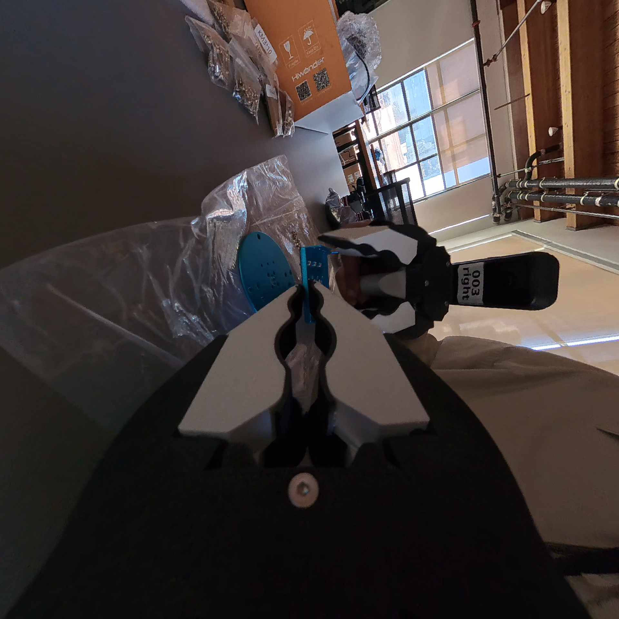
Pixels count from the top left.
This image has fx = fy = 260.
Operator: Who's closer to the camera, pixel 613,520 or pixel 513,327?
(1) pixel 613,520
(2) pixel 513,327
Robot: 1
Operator: Depth of pixel 58,163 from the viewer?
(1) 43 millimeters
(2) 196 millimeters
(3) 92 millimeters
Robot: 3
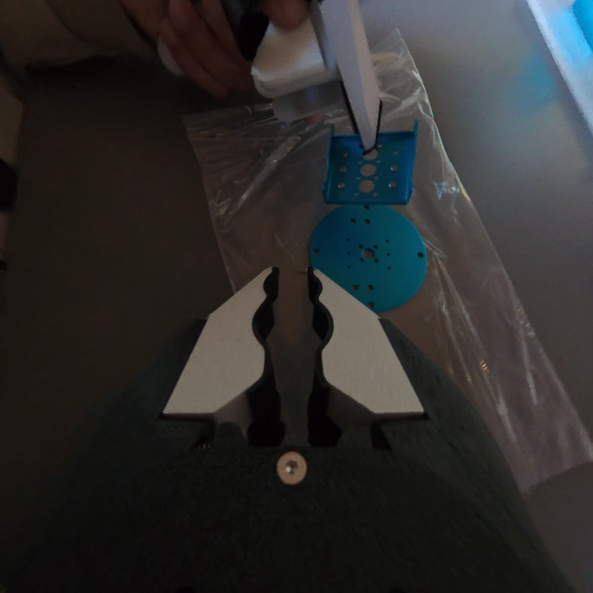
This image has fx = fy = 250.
Operator: Who's closer to the camera, pixel 116,286 or pixel 342,331?
(1) pixel 342,331
(2) pixel 116,286
Robot: 1
Operator: Depth of pixel 324,424 from the viewer?
(1) 95 millimeters
(2) 146 millimeters
Robot: 2
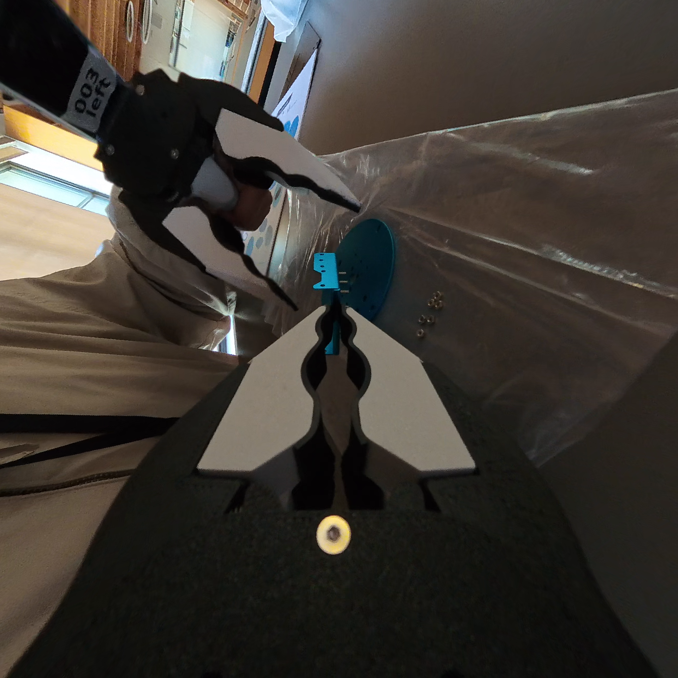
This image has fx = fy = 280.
Operator: Who's closer to the camera, pixel 575,67 or pixel 291,153?
(1) pixel 575,67
(2) pixel 291,153
Robot: 1
Operator: Depth of pixel 154,425 from the viewer?
(1) 282 millimeters
(2) 140 millimeters
Robot: 1
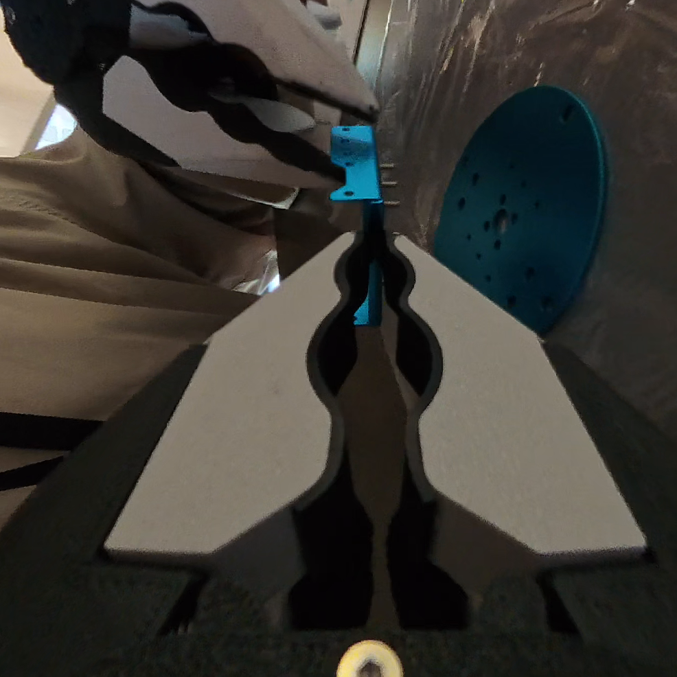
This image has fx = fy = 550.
Operator: Who's closer to the camera, pixel 88,22 or pixel 419,51?
(1) pixel 88,22
(2) pixel 419,51
Robot: 1
Operator: Depth of pixel 48,265 from the viewer?
(1) 201 millimeters
(2) 357 millimeters
Robot: 2
